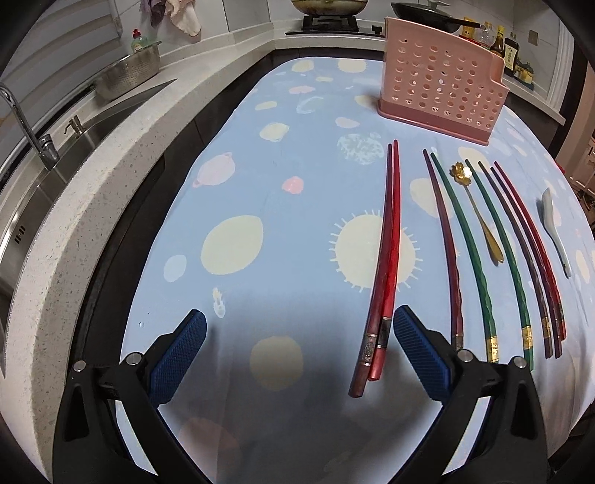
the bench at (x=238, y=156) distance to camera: 22 centimetres
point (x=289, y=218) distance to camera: 18 centimetres
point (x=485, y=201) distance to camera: 18 centimetres
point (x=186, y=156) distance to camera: 28 centimetres
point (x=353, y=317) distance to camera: 14 centimetres
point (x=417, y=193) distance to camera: 19 centimetres
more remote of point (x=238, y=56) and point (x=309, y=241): point (x=238, y=56)
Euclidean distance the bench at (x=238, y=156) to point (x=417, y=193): 18 centimetres
